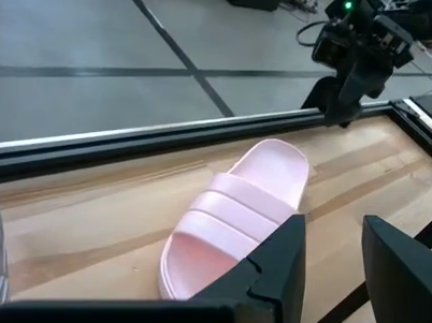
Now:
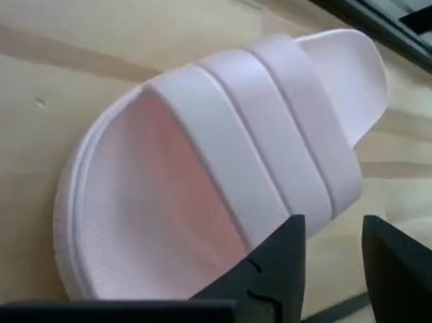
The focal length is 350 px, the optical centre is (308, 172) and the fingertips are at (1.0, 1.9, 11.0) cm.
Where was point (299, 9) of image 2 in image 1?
[226, 150]
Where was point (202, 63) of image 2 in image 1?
[191, 209]
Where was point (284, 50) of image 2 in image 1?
[224, 180]
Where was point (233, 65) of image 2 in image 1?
[204, 200]
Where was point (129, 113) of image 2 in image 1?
[173, 247]
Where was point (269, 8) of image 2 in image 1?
[209, 162]
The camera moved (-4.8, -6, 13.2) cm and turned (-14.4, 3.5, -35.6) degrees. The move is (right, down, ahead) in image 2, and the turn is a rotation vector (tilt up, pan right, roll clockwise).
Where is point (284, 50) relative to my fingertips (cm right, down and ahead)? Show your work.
In image 1: (224, 180)
Lens distortion: small
With the camera's turn undone = (224, 180) rotated by (14.4, -3.5, 35.6) degrees = (237, 35)
Shift in x = 237 - 284 = -47 px
Pixels from centre = 237 - 308 = -71 px
Depth = (focal length * move right - pixels from centre * move ahead) / shift = (350 * (-4.8) - (-71) * 13.2) / (-47) = (-1680 - (-937.2)) / (-47) = -742.8 / (-47) = 15.8 cm
Right of the camera = (x - centre x) * depth / focal length = (284 - 308) * 15.8 / 350 = -1.1 cm
Down from the camera = (y - centre y) * depth / focal length = (50 - 172) * 15.8 / 350 = -5.5 cm
From the fingertips = (right, down, depth) - fingertips = (-1.1, -5.5, 15.8) - (1.0, 1.9, 11.0) = (-2.1, -7.4, 4.8) cm
Between the fingers? no
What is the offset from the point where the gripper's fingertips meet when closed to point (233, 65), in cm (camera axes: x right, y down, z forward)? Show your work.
In image 1: (204, 200)
Lens distortion: small
With the camera's turn undone = (204, 200) rotated by (14.4, -3.5, 35.6) degrees = (208, 40)
Shift in x = 208 - 233 = -25 px
Pixels from centre = 208 - 308 = -100 px
Depth = (focal length * move right - pixels from centre * move ahead) / shift = (350 * (-4.8) - (-100) * 13.2) / (-25) = (-1680 - (-1320)) / (-25) = -360 / (-25) = 14.4 cm
Right of the camera = (x - centre x) * depth / focal length = (233 - 308) * 14.4 / 350 = -3.1 cm
Down from the camera = (y - centre y) * depth / focal length = (65 - 172) * 14.4 / 350 = -4.4 cm
From the fingertips = (right, down, depth) - fingertips = (-3.1, -4.4, 14.4) - (1.0, 1.9, 11.0) = (-4.1, -6.3, 3.4) cm
Between the fingers? no
